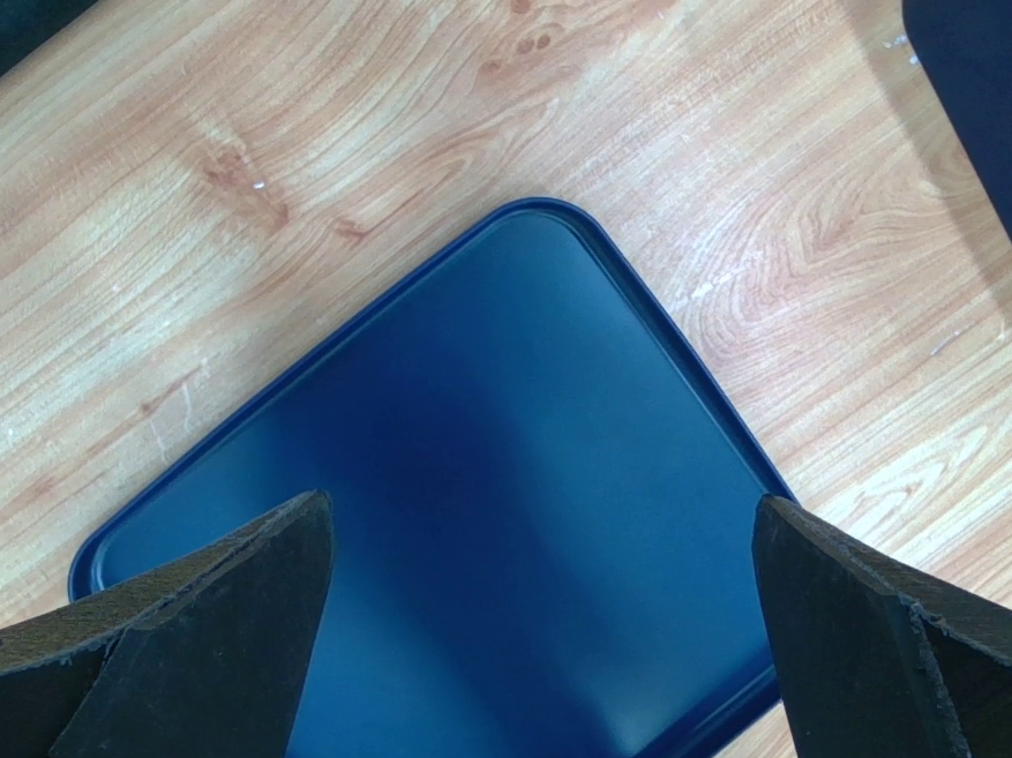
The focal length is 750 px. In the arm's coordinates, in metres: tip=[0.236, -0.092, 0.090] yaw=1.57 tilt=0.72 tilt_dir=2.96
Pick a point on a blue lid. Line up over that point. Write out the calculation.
Blue lid: at (512, 428)
Going straight down, the gripper lands at: (502, 438)
Error right in the picture ~ 0.003 m
Error up in the picture ~ 0.003 m
Picture right, in the arm's axes = (cos(yaw), sin(yaw)) = (cos(1.57), sin(1.57)) = (0.001, 1.000)
Picture up, in the arm's axes = (-sin(yaw), cos(yaw)) = (-1.000, 0.001)
Move = error right * picture right + error up * picture up = 0.003 * (0.001, 1.000) + 0.003 * (-1.000, 0.001) = (-0.003, 0.003) m
Target = tip + move = (0.236, -0.092) + (-0.003, 0.003) = (0.233, -0.089) m
Length of the move = sqrt((-0.003)**2 + 0.003**2) = 0.004 m
Lined up before moving (within 0.02 m)? 0.004 < 0.02, so yes
